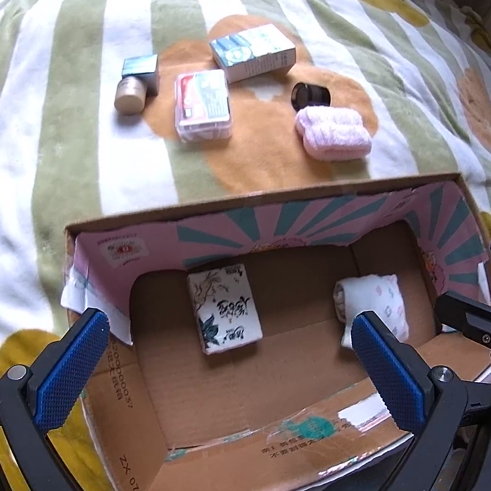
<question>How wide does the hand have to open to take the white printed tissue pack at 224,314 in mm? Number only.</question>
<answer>50</answer>
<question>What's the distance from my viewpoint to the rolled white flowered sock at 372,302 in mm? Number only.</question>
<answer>233</answer>
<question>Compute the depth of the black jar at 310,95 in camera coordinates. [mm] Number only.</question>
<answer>288</answer>
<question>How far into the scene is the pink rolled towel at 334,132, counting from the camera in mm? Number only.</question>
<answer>273</answer>
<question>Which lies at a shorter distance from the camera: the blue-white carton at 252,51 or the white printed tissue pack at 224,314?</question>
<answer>white printed tissue pack</answer>
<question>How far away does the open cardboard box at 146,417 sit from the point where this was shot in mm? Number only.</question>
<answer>188</answer>
